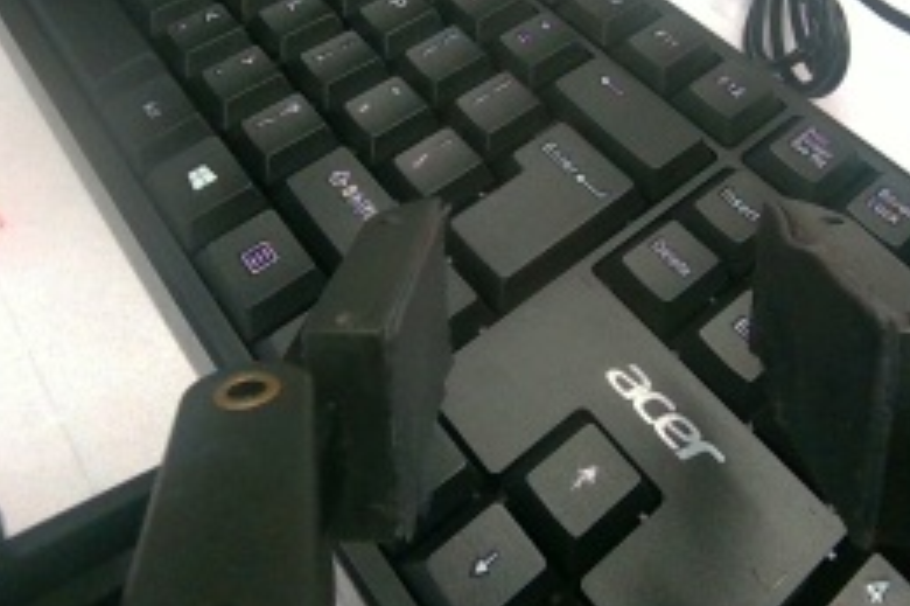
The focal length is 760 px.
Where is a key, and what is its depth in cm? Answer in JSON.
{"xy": [544, 218], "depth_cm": 14.3}
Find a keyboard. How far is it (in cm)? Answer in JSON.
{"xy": [330, 40], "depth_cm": 17.0}
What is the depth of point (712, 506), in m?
0.12
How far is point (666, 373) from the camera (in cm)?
13.0
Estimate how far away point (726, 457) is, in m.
0.12
